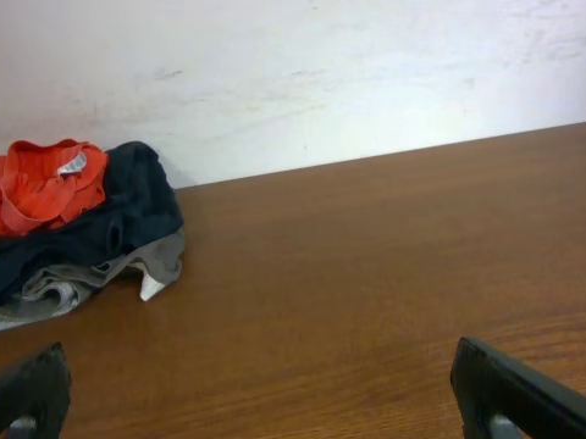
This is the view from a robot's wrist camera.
the surface at column 512, row 376 depth from viewpoint - 7.6 cm
the white wall located at column 299, row 73 z-depth - 56.9 cm
the surface at column 315, row 235 depth estimate - 46.3 cm
